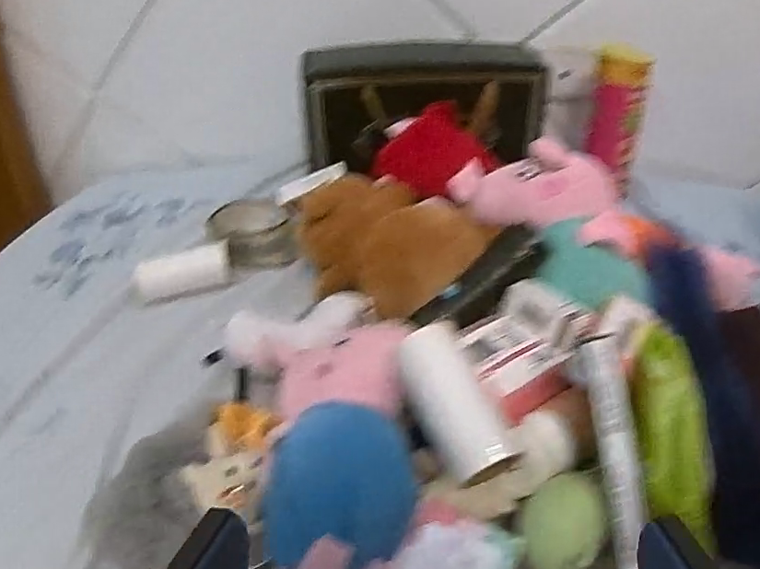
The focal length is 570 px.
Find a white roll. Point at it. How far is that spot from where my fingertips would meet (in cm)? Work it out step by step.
Where the fingertips would meet: pixel (436, 513), depth ≈ 13.1 cm
White roll: pixel (457, 412), depth ≈ 33.4 cm
Ahead = object depth - fingertip depth = 33.4 - 13.1 = 20.3 cm
Right of the fingertips ≈ 1.2 cm
Down from the fingertips ≈ -0.7 cm
Distance = √(ahead² + right² + down²) = √(20.3² + 1.2² + (-0.7)²) = 20.3 cm
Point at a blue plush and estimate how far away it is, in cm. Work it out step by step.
Pixel: (339, 471)
Opposite edges: (267, 482), (416, 493)
Apparent size = √((416 - 267)² + (493 - 482)²) = 149 px
True size ≈ 8.8 cm
Depth = focal length · true size / apparent size = 570 · 8.8 / 149 = 33.7 cm
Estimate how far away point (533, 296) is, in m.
0.416
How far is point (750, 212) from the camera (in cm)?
71.5
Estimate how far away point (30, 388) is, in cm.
45.3
